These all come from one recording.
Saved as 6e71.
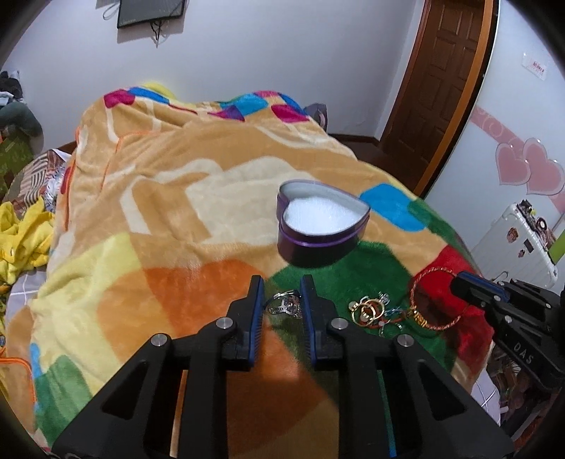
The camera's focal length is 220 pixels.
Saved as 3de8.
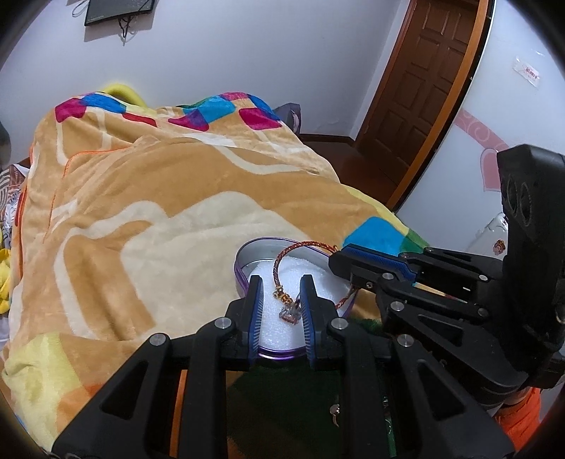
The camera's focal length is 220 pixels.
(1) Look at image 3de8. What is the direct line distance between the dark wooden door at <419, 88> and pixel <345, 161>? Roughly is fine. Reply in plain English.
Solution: roughly 97cm
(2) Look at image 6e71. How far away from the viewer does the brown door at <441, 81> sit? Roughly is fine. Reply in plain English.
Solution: Somewhere near 113cm.
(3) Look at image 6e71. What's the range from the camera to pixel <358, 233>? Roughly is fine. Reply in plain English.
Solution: 20cm, roughly.
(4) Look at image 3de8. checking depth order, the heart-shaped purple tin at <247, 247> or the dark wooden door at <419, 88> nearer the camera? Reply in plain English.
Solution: The heart-shaped purple tin, it seems.
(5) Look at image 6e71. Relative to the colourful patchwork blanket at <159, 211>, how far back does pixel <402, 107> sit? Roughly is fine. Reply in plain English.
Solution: 140cm.
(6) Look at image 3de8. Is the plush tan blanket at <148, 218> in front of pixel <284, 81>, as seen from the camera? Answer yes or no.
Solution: yes
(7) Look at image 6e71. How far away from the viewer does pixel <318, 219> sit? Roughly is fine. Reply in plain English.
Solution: 21cm, roughly.
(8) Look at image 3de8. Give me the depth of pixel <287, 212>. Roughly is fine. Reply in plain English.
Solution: Somewhere near 25cm.
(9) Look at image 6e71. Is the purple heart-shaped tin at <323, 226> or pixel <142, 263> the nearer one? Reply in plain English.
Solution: Closer: pixel <142, 263>
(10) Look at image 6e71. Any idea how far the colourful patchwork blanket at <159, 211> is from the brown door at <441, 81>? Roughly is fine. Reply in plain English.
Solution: I get 210cm.
